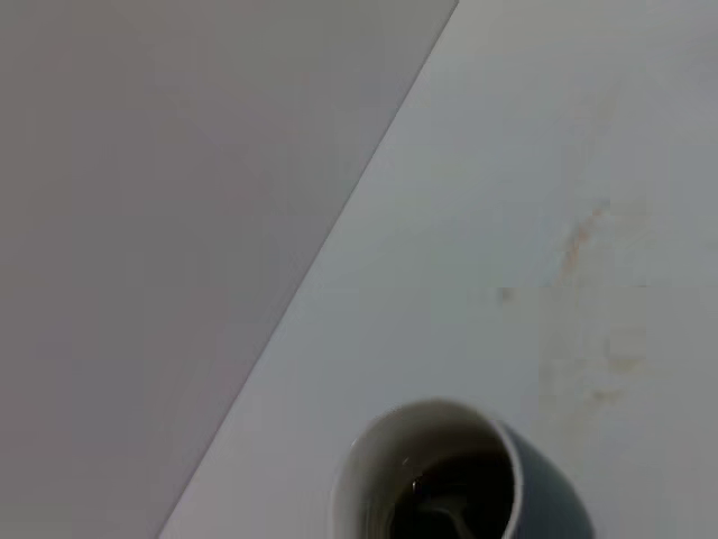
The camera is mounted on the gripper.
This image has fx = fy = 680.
**Distance of the point at 277,449 from the lens in centimetres? Say it as you would aloud.**
forty-three centimetres

**From this vantage point, how far off is the point at 251,308 in centimetres? Say it as you would aloud.**
forty-eight centimetres

**Camera distance of the point at 283,345 in centimetres? Say it as you would aloud.**
forty-nine centimetres

**How far into the scene is the point at 264,371, counting from the camera in centimetres? Say it as you would aloud.**
forty-eight centimetres

**Say the depth of the point at 300,438. Answer in centimetres. Say it as you would aloud.**
forty-three centimetres

**Tell me the distance from the viewpoint to the point at 285,26. Answer in centimetres. Say it as you would aloud.**
forty-nine centimetres

**Say how far the point at 264,371 is from the point at 277,449. Answer in centimetres. Say it as you would aloud.**
seven centimetres

